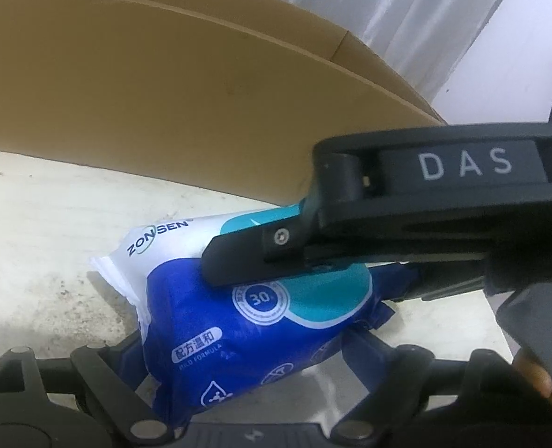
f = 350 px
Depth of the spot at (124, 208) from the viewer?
about 0.232 m
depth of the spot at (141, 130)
about 0.229 m
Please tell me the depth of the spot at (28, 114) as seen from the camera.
about 0.189 m
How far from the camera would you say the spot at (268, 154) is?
about 0.269 m
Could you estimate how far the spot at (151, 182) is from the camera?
about 0.261 m
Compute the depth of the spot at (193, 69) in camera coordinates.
about 0.202 m
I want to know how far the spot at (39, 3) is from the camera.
about 0.135 m
